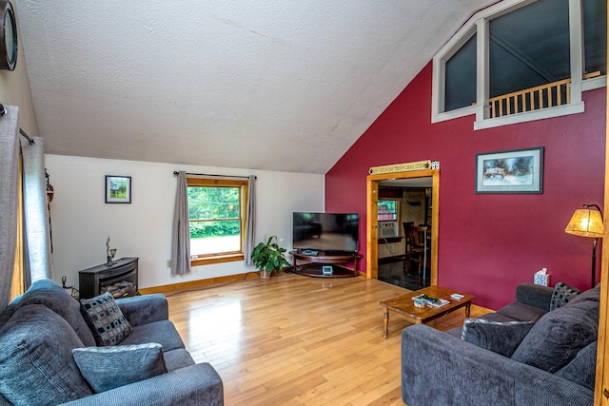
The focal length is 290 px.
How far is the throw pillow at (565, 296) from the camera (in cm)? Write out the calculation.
Edge pixels: (549, 310), (577, 289)
Physical span ≈ 30.2 cm
Span in the image = √((577 − 549)² + (310 − 289)²) = 35 px
Depth = focal length × physical span / span in the image = 290 × 30.2 / 35 = 250.2 cm
